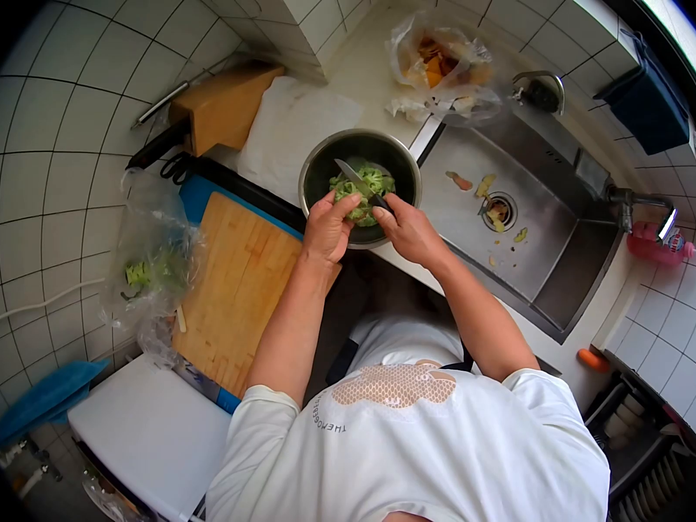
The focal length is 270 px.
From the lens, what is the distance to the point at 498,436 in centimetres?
17.7

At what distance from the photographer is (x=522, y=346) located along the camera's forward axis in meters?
0.29

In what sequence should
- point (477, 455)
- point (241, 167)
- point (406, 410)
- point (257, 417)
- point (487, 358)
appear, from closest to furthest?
point (477, 455)
point (406, 410)
point (257, 417)
point (487, 358)
point (241, 167)

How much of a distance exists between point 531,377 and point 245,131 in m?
0.64

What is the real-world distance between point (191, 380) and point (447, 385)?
27.49 inches

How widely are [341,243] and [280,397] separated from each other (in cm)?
23.1

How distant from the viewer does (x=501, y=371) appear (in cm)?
29.3

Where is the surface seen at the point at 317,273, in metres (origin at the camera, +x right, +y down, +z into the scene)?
(-0.041, 0.016, 0.359)

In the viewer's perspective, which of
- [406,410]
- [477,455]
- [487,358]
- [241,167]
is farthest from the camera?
[241,167]

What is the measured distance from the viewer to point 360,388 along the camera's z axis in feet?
0.90

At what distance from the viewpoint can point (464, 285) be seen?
12.22 inches

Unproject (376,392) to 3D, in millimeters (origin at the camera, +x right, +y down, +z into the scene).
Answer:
(30, 144, 267)

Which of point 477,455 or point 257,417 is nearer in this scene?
point 477,455

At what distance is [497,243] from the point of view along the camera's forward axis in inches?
25.43

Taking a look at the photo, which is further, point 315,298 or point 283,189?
point 283,189

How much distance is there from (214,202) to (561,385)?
0.67 metres

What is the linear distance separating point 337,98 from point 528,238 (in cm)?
62.0

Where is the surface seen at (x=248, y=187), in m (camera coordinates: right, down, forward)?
(-0.209, -0.156, 0.524)

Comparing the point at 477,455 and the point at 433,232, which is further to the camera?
the point at 433,232

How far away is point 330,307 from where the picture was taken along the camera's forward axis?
1186 mm

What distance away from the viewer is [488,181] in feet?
2.04

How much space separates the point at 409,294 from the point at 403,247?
76.9 cm

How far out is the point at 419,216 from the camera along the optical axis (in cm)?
34.2
